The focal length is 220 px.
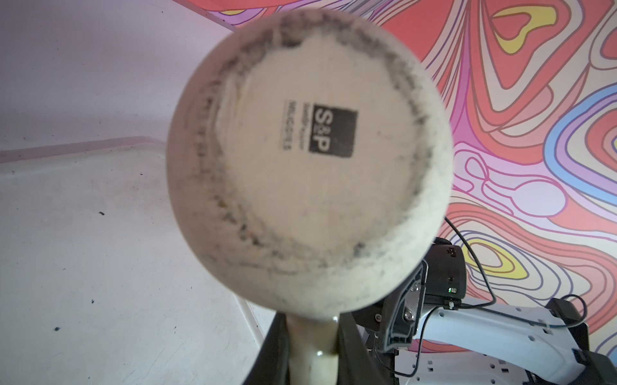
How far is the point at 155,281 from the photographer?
0.795 feet

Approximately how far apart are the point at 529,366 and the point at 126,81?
589mm

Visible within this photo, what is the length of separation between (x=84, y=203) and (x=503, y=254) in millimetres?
813

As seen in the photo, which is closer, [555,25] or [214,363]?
[214,363]

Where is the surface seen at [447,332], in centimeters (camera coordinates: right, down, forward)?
(17.6, 17.2, 27.6)

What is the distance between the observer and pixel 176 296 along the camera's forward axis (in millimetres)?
256

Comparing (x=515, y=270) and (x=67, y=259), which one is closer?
(x=67, y=259)

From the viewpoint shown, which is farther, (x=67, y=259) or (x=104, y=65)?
(x=104, y=65)

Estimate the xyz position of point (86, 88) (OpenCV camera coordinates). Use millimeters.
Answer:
(-245, -102, 235)

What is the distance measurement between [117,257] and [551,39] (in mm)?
821

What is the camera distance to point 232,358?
29.4 cm

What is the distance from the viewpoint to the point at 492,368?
312mm

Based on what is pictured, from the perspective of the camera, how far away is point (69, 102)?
220 mm

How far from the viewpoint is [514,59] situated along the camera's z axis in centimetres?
48.1

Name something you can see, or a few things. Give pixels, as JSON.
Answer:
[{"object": "cream round ceramic mug", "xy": [310, 160]}]

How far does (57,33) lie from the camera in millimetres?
226

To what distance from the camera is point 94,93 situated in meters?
0.240

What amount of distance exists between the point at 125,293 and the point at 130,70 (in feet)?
0.827
